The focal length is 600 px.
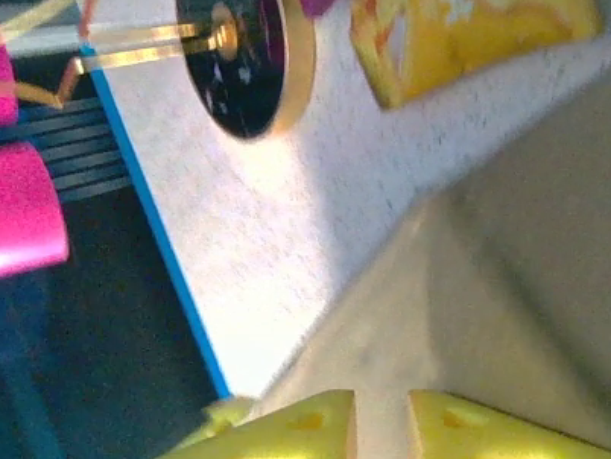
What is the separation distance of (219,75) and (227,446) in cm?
39.1

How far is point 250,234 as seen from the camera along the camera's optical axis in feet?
1.716

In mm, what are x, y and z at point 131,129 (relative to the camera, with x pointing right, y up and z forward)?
(-195, 114, 696)

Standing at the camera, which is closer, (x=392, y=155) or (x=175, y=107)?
(x=392, y=155)

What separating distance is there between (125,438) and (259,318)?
263mm

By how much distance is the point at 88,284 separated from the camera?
0.727 meters

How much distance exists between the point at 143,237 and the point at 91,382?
0.178 metres

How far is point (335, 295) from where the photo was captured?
0.437 metres

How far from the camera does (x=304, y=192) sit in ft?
1.406

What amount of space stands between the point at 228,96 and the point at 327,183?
0.101 metres

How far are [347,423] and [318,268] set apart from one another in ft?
1.195

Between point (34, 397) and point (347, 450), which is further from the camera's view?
point (34, 397)

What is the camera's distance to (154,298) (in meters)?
0.756

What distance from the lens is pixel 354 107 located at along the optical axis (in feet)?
1.158

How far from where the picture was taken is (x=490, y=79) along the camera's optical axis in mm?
265

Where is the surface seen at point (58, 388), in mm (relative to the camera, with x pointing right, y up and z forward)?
(-266, -172, 687)

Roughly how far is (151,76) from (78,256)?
0.249 m

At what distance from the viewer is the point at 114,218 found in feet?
2.491

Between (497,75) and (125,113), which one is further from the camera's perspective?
(125,113)

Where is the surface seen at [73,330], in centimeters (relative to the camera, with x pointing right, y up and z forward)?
(-25.9, -11.3, 70.8)

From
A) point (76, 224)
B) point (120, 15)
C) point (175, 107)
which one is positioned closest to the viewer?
point (175, 107)

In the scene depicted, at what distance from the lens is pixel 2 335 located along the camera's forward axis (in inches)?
26.65

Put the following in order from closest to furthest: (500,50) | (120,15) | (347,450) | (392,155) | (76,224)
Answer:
1. (347,450)
2. (500,50)
3. (392,155)
4. (120,15)
5. (76,224)
